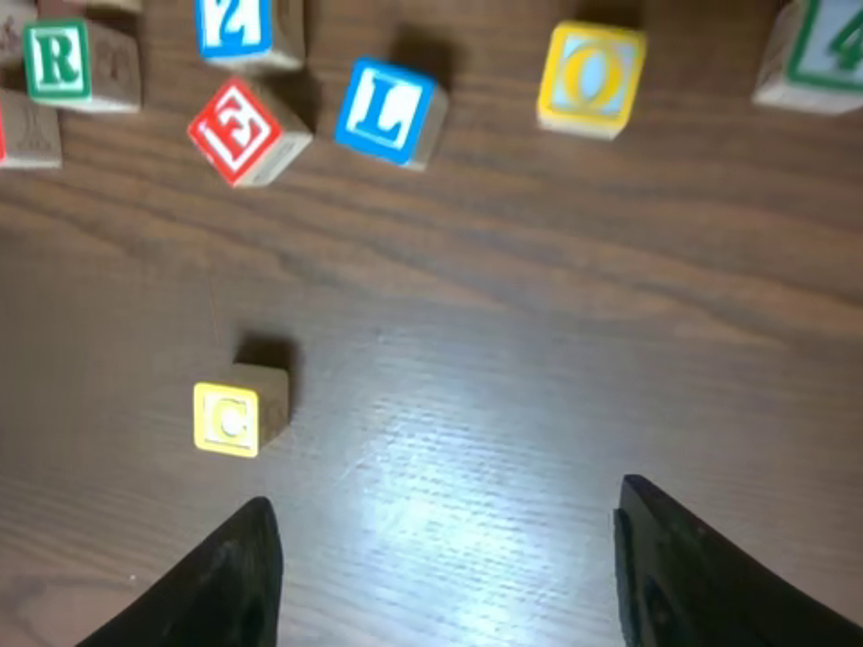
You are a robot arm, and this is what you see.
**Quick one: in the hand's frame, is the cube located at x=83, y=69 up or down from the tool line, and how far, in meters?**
0.07 m up

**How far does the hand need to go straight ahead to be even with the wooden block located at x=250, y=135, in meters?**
0.16 m

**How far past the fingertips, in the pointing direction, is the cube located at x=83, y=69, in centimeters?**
18 cm

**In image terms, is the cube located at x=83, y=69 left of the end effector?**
Yes

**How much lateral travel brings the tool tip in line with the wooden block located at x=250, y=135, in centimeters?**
7 cm left

